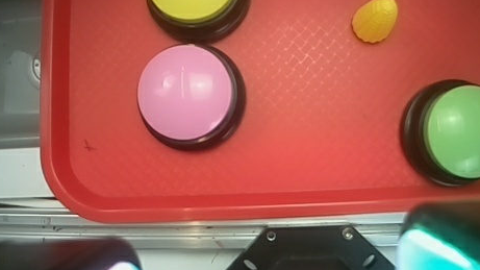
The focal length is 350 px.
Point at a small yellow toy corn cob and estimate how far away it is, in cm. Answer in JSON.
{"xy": [375, 19], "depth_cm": 26.5}
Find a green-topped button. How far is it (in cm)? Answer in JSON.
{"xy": [469, 131], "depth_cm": 25.2}
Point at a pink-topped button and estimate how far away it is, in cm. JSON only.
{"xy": [187, 94], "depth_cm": 25.2}
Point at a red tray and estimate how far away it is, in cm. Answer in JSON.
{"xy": [305, 151], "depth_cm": 28.6}
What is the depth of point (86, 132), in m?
0.282
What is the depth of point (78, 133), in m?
0.282
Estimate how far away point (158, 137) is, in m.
0.270
